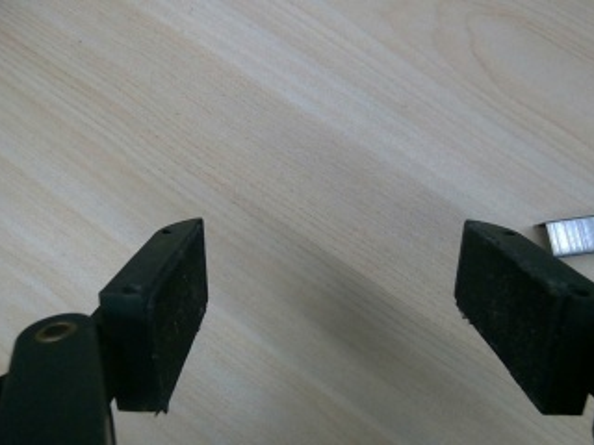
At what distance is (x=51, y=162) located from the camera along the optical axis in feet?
0.51

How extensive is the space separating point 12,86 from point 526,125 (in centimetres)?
20.4

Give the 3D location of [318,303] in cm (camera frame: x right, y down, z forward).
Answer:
(0.8, 2.8, 14.3)

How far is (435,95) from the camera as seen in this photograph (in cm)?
15.4

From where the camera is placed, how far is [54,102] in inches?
6.35

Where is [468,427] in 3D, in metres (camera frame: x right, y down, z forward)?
(0.057, 0.068, 0.134)

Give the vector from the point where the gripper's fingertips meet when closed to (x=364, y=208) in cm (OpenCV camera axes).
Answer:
(1.6, -1.2, 3.5)

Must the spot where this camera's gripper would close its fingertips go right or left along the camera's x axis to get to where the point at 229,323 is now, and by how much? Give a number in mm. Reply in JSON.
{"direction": "left", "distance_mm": 33}

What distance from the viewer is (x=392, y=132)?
15.2 centimetres

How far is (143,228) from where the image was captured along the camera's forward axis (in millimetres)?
150

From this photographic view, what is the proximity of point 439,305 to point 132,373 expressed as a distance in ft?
0.35

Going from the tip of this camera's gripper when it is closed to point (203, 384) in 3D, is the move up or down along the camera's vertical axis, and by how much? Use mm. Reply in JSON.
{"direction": "down", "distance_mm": 50}

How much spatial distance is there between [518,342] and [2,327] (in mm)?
167

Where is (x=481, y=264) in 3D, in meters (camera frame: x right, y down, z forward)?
(0.041, 0.009, 0.090)

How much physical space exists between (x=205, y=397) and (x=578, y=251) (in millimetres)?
136

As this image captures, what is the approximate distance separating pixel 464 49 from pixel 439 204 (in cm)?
6.4

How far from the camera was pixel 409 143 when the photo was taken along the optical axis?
0.15m

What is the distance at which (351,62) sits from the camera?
6.21 inches

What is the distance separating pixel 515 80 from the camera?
15.3cm

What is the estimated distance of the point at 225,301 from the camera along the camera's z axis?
14.4 cm

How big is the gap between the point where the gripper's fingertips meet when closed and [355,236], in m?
0.04

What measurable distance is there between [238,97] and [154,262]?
0.10 m
